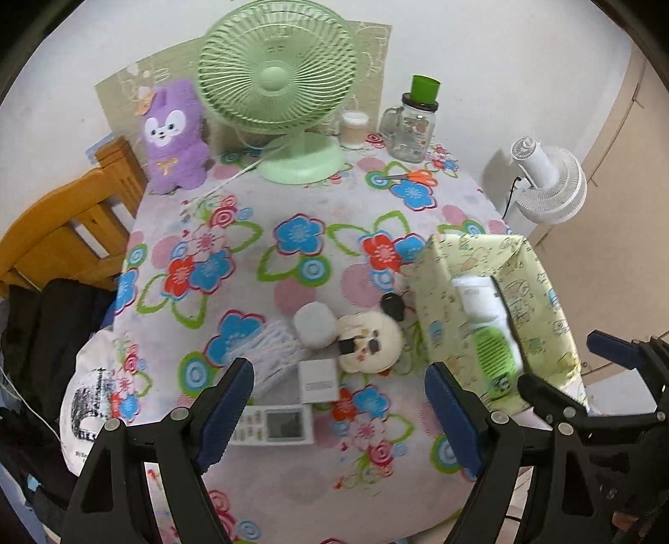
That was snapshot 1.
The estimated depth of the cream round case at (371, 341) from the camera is 0.287m.
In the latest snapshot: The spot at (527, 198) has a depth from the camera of 0.619m.
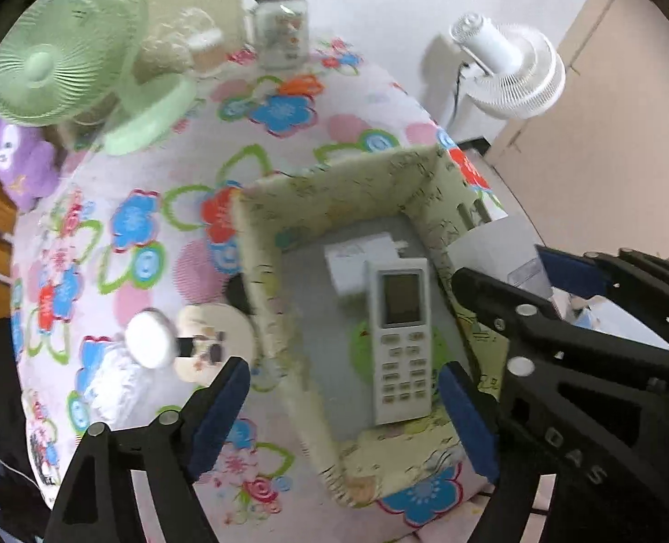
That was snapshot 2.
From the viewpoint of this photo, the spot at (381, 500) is 0.188m away.
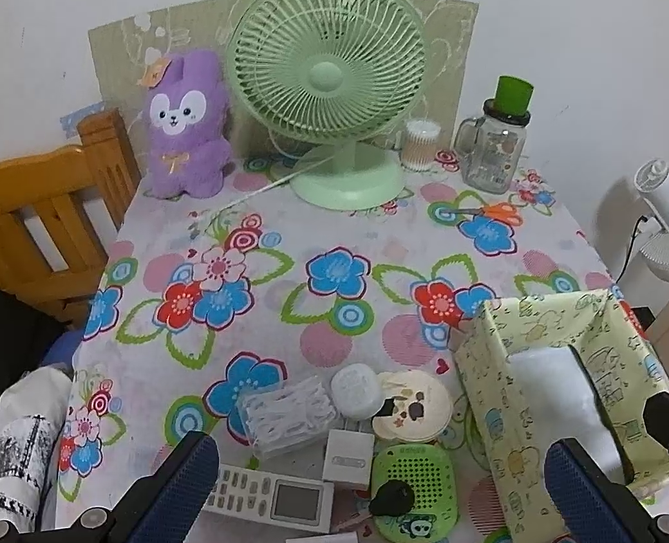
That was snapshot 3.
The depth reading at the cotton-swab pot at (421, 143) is 0.593m.
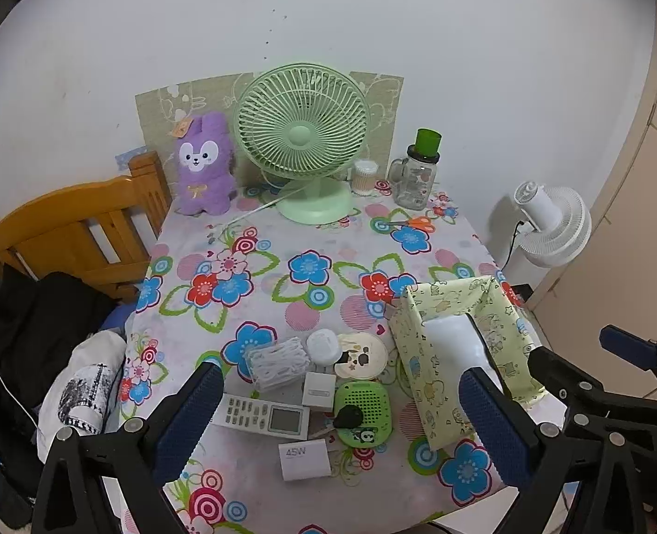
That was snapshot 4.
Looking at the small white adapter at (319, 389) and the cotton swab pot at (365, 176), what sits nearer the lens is the small white adapter.
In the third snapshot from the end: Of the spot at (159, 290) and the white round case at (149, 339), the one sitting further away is the spot at (159, 290).
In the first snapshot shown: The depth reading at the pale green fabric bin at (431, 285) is 0.257m.
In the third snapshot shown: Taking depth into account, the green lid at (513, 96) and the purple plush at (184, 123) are 0.460m apart.
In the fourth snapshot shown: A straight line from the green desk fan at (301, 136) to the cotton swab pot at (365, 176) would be 0.263m long.
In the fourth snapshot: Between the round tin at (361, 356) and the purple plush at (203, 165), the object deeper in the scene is the purple plush.
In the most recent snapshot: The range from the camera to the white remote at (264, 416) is 0.309m.
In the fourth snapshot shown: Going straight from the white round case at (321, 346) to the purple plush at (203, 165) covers 0.428m.
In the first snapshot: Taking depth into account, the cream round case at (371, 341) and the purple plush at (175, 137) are 0.466m apart.
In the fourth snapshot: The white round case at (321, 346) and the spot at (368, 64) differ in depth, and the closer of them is the white round case at (321, 346).
